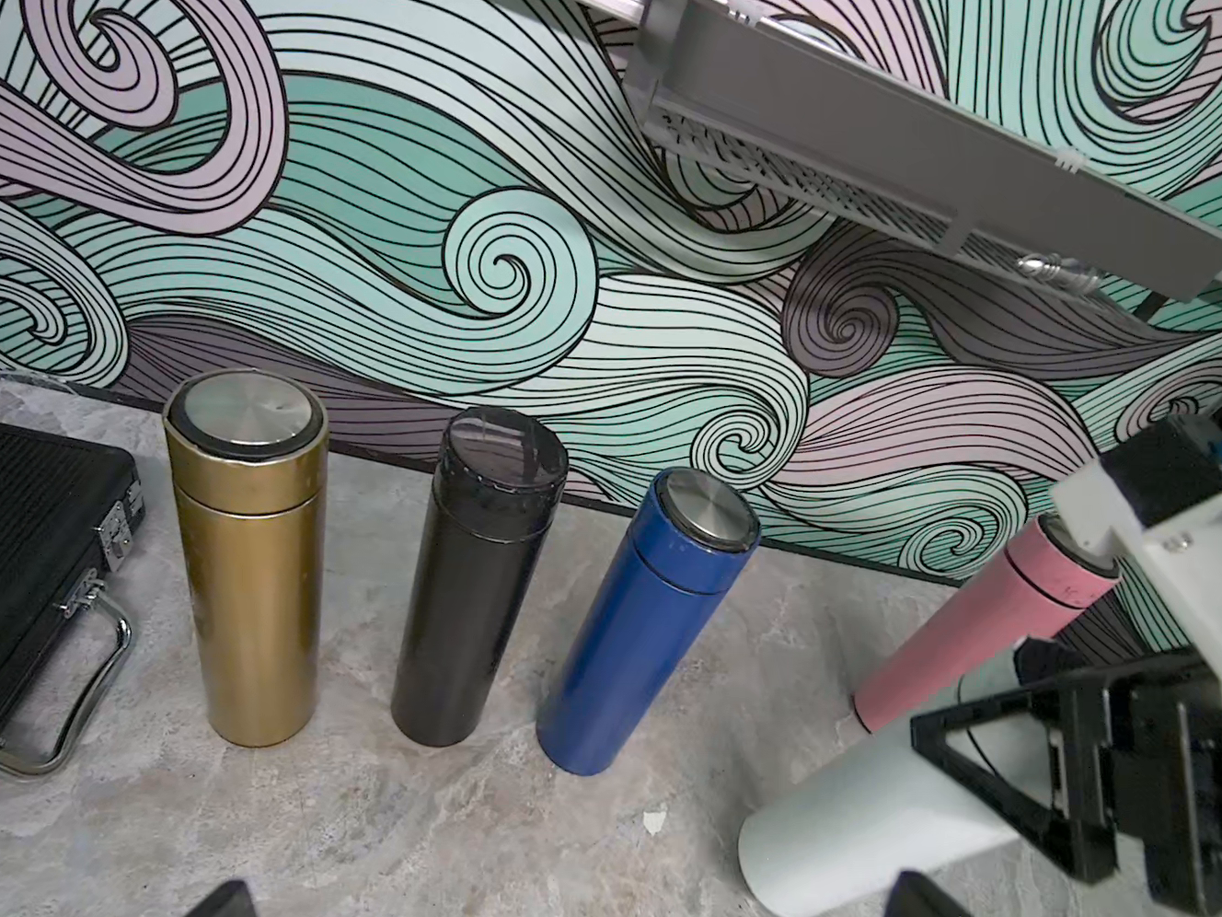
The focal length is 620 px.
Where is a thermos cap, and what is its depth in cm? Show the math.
Location: (242, 419)
Edges: (245, 369), (245, 514)
Size in pixels = 514 - 369 = 145 px
Actual size ≈ 6.2 cm
Distance from the camera = focal length · actual size / size in pixels = 620 · 6.2 / 145 = 26.5 cm
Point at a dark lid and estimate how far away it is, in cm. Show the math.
Location: (505, 460)
Edges: (479, 534), (519, 413)
Size in pixels = √((519 - 479)² + (534 - 413)²) = 127 px
Actual size ≈ 6.4 cm
Distance from the camera = focal length · actual size / size in pixels = 620 · 6.4 / 127 = 31.2 cm
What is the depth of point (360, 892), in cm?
35.8
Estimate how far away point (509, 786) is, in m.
0.427
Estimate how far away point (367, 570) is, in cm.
51.3
